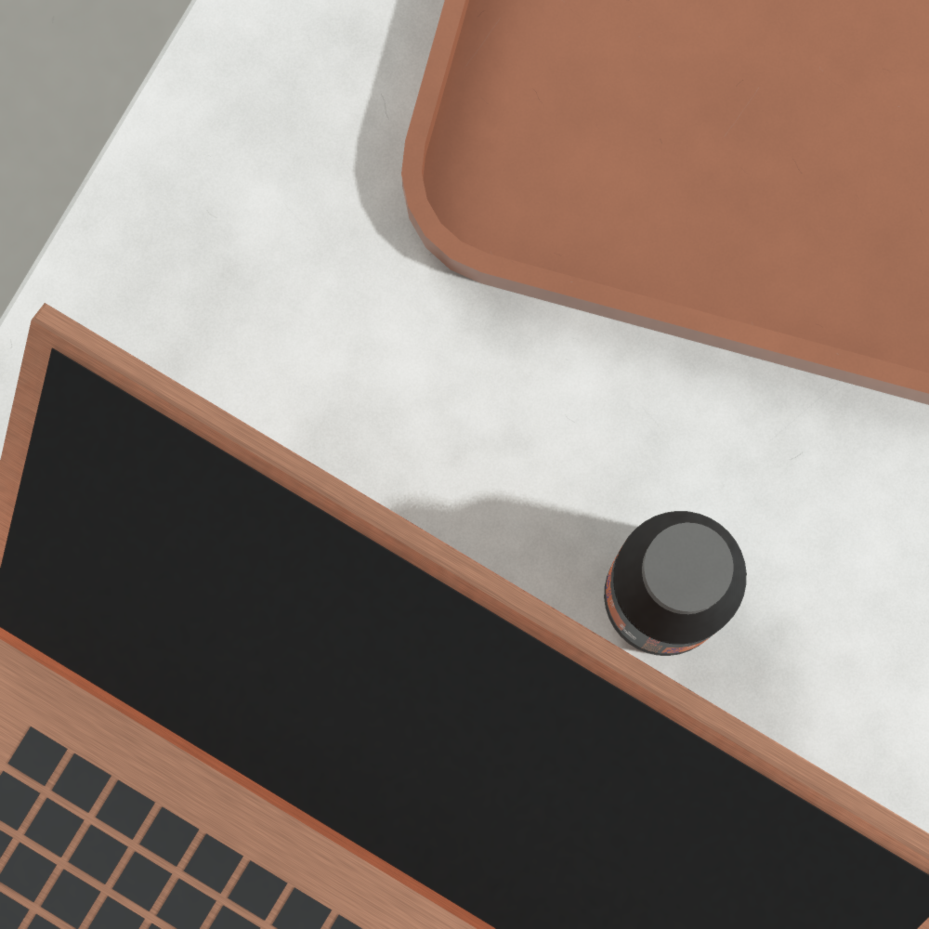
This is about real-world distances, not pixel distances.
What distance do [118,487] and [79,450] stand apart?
18 mm

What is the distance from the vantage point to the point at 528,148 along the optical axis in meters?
1.199

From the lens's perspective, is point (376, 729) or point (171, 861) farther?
point (171, 861)

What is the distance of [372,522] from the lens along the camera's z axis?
98.3 centimetres

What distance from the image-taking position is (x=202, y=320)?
119.5 centimetres

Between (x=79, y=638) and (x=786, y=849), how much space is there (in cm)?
28.0

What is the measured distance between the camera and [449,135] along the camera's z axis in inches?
47.24

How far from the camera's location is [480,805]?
1084 mm

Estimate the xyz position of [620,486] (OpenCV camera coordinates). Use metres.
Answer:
(0.059, 0.008, 1.188)

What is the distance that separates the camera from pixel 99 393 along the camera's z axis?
3.289 feet

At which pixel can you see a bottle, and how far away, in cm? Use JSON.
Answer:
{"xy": [674, 582], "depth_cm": 106.0}

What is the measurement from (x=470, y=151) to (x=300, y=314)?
3.52 inches

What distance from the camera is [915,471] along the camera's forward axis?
1188 mm

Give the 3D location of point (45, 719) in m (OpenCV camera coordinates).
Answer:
(-0.155, 0.094, 1.165)

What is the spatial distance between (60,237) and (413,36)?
15.5cm

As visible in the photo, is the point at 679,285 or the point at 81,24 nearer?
the point at 679,285

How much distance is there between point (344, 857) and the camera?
3.804 ft

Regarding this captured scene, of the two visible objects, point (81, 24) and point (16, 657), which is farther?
point (81, 24)
